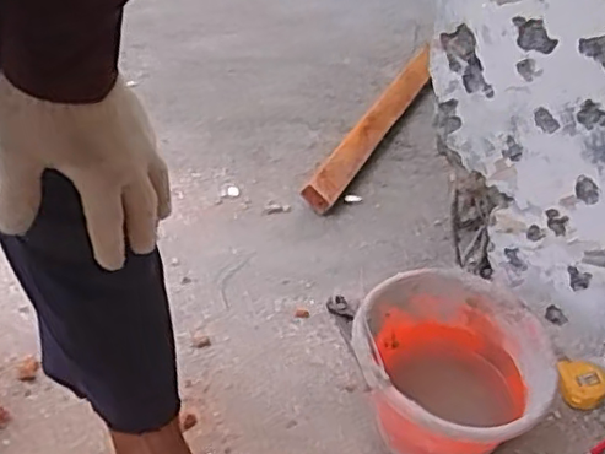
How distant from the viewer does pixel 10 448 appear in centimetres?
95.9

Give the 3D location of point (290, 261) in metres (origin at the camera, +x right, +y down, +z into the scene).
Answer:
(-0.016, 0.059, 1.256)

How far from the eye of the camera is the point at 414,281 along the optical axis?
95.3 centimetres

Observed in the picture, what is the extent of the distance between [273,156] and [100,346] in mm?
887

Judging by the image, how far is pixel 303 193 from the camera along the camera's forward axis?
1.362 m

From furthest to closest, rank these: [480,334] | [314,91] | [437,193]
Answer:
[314,91] → [437,193] → [480,334]

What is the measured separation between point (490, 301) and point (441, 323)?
82mm

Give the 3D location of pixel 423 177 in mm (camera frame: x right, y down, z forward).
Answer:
(249, -101, 1467)

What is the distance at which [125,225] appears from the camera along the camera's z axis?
582mm

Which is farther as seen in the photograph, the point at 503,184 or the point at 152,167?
the point at 503,184

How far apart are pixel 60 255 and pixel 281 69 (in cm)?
140.2

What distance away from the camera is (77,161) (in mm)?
536

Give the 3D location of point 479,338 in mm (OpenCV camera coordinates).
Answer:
(237, 148, 954)

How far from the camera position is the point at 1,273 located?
1.204 metres

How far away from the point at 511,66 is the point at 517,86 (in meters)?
0.025

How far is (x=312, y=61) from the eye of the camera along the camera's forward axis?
1996mm

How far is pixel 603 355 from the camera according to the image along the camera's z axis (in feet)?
3.227

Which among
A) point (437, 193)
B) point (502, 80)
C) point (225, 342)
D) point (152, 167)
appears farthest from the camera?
point (437, 193)

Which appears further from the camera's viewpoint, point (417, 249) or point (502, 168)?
point (417, 249)

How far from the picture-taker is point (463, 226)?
1245mm

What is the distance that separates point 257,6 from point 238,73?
1.696ft

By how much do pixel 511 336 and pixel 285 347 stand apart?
1.124 feet
